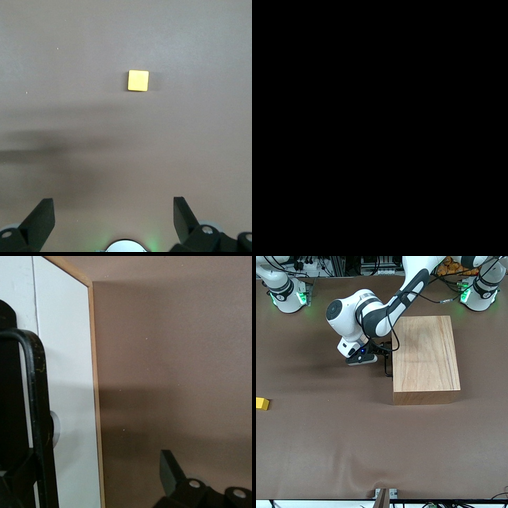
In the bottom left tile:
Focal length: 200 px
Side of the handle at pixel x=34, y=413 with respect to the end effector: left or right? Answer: From what I can see, left.
